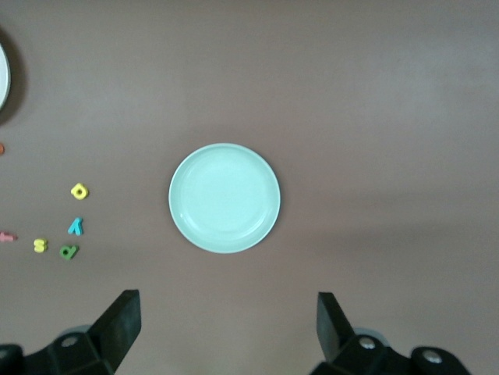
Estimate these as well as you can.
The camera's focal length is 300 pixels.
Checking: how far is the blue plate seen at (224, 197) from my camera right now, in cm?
55.9

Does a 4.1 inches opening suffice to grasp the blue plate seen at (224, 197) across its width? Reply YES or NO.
NO

